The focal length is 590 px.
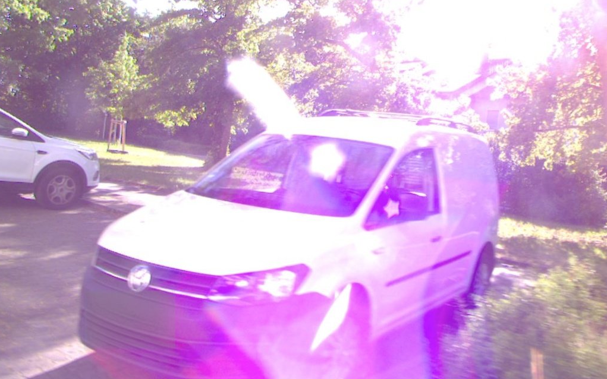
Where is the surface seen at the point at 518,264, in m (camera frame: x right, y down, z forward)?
(3.19, 1.09, 8.39)

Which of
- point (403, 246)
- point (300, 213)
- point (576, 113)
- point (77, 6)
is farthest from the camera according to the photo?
point (576, 113)

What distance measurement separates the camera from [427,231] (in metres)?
4.53

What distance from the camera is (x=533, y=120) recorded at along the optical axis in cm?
1489

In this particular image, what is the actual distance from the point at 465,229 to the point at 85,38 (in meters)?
54.2

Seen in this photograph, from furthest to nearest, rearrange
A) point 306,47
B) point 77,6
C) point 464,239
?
point 306,47
point 77,6
point 464,239

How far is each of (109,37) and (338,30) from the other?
48.4 m

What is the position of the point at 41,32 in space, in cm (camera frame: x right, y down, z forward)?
(-1952, -1155, 4788)

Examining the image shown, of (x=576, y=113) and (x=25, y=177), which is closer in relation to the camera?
(x=25, y=177)

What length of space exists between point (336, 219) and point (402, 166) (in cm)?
89

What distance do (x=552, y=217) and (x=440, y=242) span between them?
1776 centimetres

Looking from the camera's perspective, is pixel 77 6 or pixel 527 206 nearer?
pixel 77 6

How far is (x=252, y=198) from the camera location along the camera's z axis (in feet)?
13.6

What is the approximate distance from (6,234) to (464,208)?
230 inches

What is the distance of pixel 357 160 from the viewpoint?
6.57 m

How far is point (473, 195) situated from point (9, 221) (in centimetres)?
674

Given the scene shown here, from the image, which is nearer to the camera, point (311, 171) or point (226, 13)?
point (311, 171)

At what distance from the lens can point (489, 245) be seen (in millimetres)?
5955

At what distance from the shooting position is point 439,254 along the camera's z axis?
15.5ft

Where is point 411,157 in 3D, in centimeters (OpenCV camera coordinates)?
(84, -24, 447)

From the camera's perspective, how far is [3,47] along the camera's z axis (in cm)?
5254

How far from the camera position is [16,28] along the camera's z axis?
193 feet

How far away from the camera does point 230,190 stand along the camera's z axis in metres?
4.51
